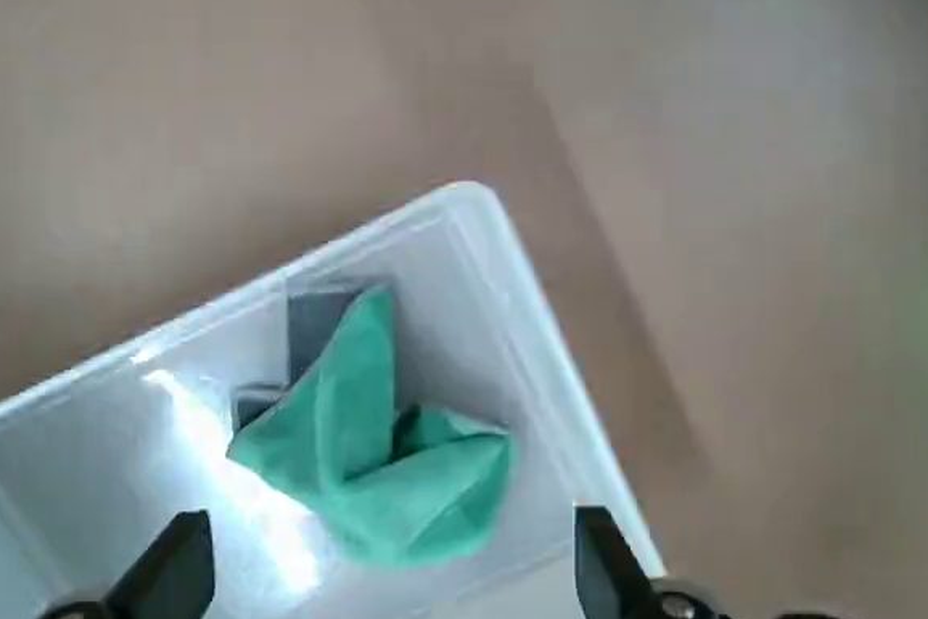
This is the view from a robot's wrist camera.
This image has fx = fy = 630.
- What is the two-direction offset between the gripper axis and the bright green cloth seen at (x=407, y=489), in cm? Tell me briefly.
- It's 0.4 cm left and 5.6 cm down.
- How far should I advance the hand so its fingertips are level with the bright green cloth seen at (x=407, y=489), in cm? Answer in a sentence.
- Only counting the approach direction, the bright green cloth is forward of the fingertip plane by 13.9 cm.
